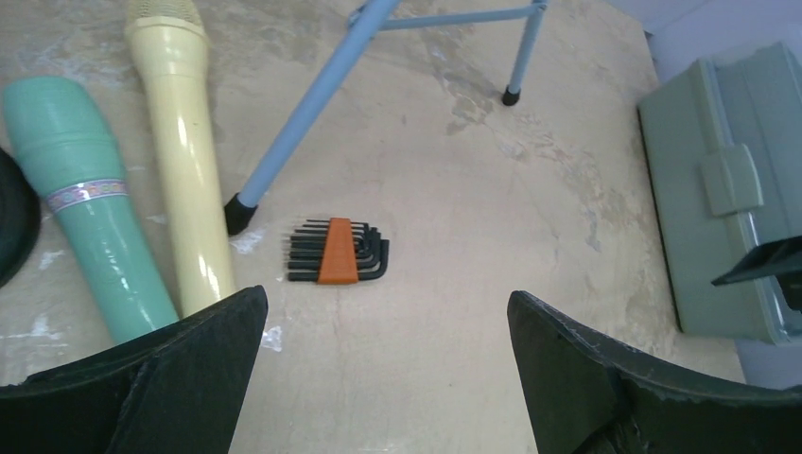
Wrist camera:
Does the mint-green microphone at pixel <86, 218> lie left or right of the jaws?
Left.
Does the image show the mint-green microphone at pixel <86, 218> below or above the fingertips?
Above.
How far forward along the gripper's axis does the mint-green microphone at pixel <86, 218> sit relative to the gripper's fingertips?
Approximately 6.4 cm.
